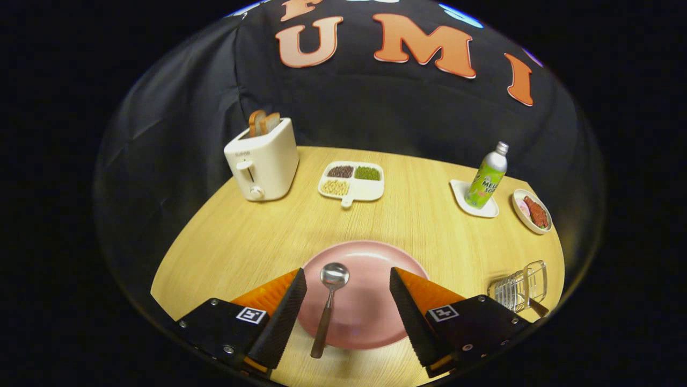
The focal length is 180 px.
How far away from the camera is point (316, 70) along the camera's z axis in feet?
1.573

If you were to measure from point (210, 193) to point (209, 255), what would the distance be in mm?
692

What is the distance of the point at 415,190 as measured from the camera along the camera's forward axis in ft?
1.402

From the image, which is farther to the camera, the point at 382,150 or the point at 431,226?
the point at 382,150

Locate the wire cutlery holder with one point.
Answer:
(518, 287)

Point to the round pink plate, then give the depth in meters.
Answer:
(370,317), 0.195 meters

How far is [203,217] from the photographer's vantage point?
13.90 inches

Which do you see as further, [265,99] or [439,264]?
[265,99]

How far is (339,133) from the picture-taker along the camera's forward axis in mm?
685

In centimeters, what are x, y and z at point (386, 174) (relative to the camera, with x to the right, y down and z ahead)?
(10.7, -8.3, 48.2)

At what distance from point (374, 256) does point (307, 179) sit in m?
0.300

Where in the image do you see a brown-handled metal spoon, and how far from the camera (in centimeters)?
(328, 306), 19.4 centimeters

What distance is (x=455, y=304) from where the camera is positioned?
65mm

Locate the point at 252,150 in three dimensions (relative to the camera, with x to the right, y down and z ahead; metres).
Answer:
(-0.188, -0.112, 0.298)

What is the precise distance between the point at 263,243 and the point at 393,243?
248mm

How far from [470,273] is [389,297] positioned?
0.536ft

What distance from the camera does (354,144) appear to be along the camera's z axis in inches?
27.64

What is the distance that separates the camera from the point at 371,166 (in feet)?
1.616

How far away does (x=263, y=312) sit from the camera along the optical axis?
0.066m

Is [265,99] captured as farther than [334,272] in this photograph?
Yes
